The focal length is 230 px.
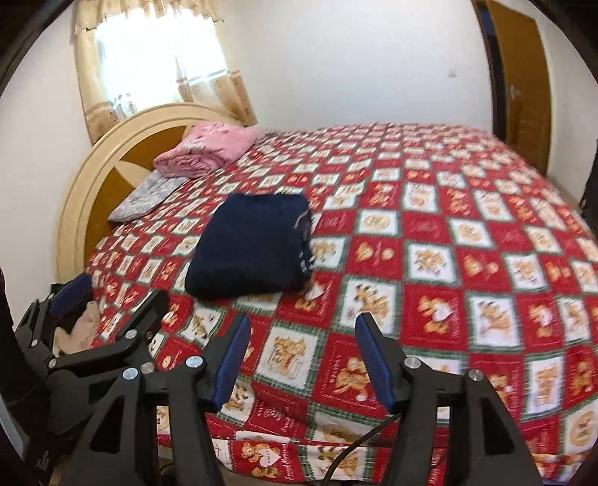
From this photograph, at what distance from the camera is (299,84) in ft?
5.819

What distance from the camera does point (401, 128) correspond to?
1.101m

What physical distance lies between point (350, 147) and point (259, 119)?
1653 mm

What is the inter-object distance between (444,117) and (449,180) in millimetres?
1846

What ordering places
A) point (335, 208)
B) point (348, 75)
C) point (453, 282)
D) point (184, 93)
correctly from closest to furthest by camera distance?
1. point (453, 282)
2. point (335, 208)
3. point (184, 93)
4. point (348, 75)

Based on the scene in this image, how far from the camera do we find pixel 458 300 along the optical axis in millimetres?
261

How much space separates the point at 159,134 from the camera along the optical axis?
3.608 ft

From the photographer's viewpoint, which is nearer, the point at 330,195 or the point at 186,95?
the point at 330,195

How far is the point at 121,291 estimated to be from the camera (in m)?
0.515

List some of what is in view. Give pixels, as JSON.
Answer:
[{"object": "black cable", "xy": [353, 447]}]

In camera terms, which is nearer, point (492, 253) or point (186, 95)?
point (492, 253)

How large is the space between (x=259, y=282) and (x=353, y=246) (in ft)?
0.566

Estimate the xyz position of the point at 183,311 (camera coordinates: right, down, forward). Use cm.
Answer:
(-22.8, 10.4, 39.5)

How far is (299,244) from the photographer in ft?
1.131

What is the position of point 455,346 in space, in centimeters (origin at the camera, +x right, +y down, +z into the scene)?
(18.8, 10.9, 21.9)

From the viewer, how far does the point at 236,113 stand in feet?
5.593

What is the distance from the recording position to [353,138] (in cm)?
102.1

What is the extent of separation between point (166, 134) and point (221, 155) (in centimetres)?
52.6
